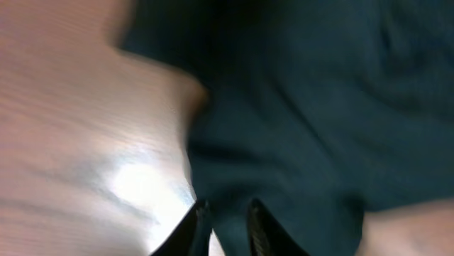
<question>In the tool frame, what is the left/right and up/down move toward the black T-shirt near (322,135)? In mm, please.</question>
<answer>You'd move 98 millimetres right and 40 millimetres down.</answer>
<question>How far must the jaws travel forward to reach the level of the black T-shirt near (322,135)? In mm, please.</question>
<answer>Something like 142 millimetres.</answer>
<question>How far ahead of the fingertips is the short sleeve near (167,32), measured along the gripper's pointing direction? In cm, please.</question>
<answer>Approximately 13.9 centimetres.</answer>
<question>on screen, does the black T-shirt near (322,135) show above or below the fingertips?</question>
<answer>The black T-shirt near (322,135) appears above the fingertips in the image.</answer>
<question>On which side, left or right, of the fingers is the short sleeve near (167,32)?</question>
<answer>left</answer>
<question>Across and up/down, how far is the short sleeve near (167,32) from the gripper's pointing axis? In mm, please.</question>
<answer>Shift 51 millimetres left and 59 millimetres up.</answer>
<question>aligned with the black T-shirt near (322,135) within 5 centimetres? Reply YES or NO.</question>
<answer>NO.</answer>
